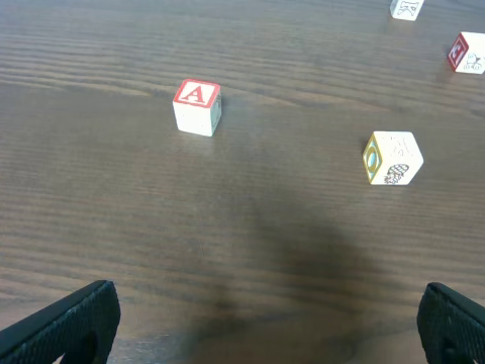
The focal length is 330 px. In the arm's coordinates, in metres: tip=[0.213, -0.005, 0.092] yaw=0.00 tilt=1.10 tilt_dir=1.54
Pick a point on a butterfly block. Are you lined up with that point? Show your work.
Butterfly block: at (473, 51)
Going straight down, the gripper lands at: (250, 357)
Gap right in the image ≈ 0.212 m
Gap up in the image ≈ 0.272 m
Image right, in the arm's axes = (cos(yaw), sin(yaw)) = (cos(0.00), sin(0.00)) = (1.000, 0.000)
Image up, in the arm's axes = (-sin(yaw), cos(yaw)) = (0.000, 1.000)
Move = gap right * image right + gap up * image up = 0.212 * (1.000, 0.000) + 0.272 * (0.000, 1.000) = (0.212, 0.272) m
Target = tip + move = (0.213, -0.005) + (0.212, 0.272) = (0.425, 0.267) m
Distance to move = sqrt(0.212^2 + 0.272^2) = 0.345 m
Lined up (within 0.02 m)? 0.345 >= 0.02, so no
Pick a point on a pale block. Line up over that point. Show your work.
Pale block: at (392, 158)
Going straight down, the gripper lands at: (250, 357)
Gap right in the image ≈ 0.094 m
Gap up in the image ≈ 0.122 m
Image right, in the arm's axes = (cos(yaw), sin(yaw)) = (cos(0.00), sin(0.00)) = (1.000, 0.000)
Image up, in the arm's axes = (-sin(yaw), cos(yaw)) = (0.000, 1.000)
Move = gap right * image right + gap up * image up = 0.094 * (1.000, 0.000) + 0.122 * (0.000, 1.000) = (0.094, 0.122) m
Target = tip + move = (0.213, -0.005) + (0.094, 0.122) = (0.307, 0.117) m
Distance to move = sqrt(0.094^2 + 0.122^2) = 0.154 m
Lined up before the move (within 0.02 m)? 0.154 >= 0.02, so no
